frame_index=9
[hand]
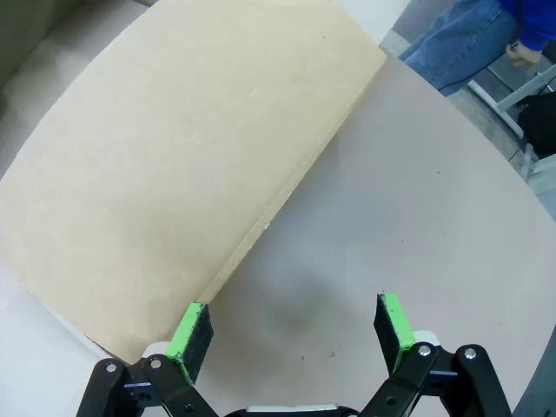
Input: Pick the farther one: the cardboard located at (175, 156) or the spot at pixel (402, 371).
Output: Between the cardboard located at (175, 156) and the spot at pixel (402, 371), the object deeper in the scene is the cardboard located at (175, 156).
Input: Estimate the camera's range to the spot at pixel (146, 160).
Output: As far as I can tell, the spot at pixel (146, 160) is 13.2 centimeters from the camera.
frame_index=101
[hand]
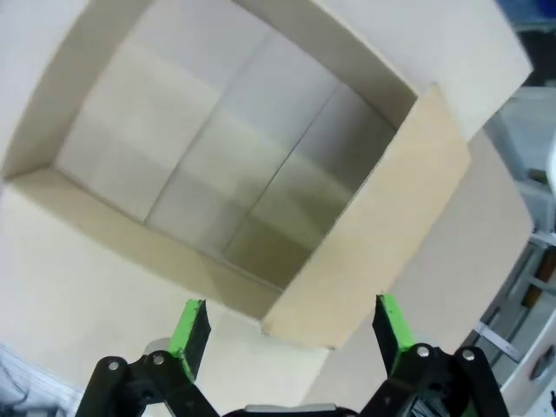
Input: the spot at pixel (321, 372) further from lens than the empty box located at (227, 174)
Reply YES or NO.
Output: YES
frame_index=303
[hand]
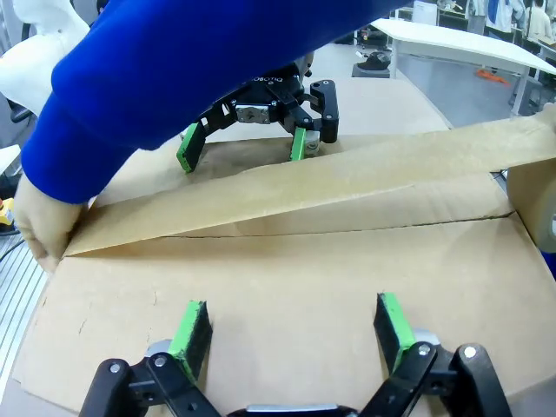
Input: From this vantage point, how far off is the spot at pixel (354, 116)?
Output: Seen from the camera, the spot at pixel (354, 116) lies at a depth of 53.5 centimeters.
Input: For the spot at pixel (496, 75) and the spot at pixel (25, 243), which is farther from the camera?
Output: Depth comparison of the spot at pixel (496, 75) and the spot at pixel (25, 243): the farther is the spot at pixel (496, 75).
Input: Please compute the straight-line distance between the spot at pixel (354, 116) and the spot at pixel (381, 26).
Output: As the crow flies, the spot at pixel (354, 116) to the spot at pixel (381, 26) is 112.8 centimeters.
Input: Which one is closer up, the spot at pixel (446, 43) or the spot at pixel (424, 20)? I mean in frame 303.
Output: When the spot at pixel (446, 43) and the spot at pixel (424, 20) are compared by distance to the camera, the closer is the spot at pixel (446, 43).
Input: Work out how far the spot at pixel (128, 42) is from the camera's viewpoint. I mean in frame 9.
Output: The depth of the spot at pixel (128, 42) is 12.4 centimeters.
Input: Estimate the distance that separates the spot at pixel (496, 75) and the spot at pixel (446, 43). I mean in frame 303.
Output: The distance separating the spot at pixel (496, 75) and the spot at pixel (446, 43) is roughly 340.6 centimeters.
